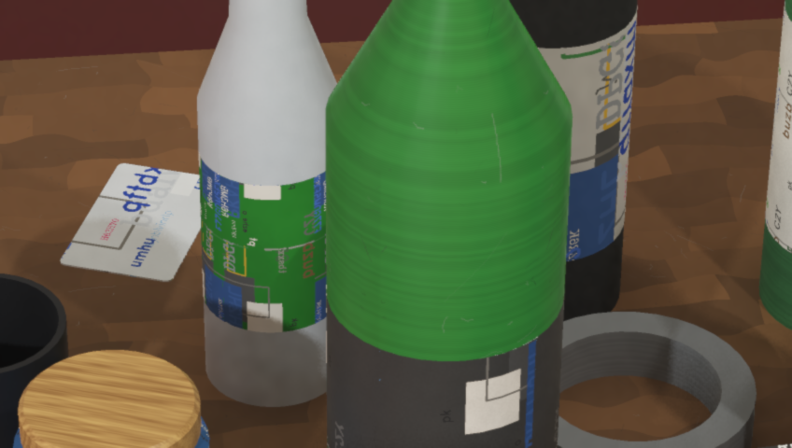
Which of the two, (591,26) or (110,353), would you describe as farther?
(591,26)

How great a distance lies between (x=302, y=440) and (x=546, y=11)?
209 millimetres

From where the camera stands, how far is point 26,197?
1490 mm

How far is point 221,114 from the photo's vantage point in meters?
1.285

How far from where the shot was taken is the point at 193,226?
147.0cm

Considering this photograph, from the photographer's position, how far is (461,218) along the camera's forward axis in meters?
1.097

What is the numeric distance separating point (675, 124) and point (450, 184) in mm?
474

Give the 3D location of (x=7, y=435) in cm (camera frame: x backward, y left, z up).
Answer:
(-126.1, 15.5, -8.4)

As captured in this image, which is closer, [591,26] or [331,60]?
[591,26]

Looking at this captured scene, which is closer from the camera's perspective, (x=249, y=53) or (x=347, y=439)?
(x=347, y=439)

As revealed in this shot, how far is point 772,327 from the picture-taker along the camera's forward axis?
4.627ft

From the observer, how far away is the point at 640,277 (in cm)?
144.1

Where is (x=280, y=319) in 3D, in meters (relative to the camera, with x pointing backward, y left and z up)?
(-1.334, 0.049, -0.040)

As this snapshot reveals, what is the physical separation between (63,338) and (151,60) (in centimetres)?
35.1

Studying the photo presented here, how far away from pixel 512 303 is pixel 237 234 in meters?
0.216

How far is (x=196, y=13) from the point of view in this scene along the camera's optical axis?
288.4cm

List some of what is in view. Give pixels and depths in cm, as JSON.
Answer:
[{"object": "card", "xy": [139, 224], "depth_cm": 147.1}]

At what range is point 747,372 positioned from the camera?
4.406ft
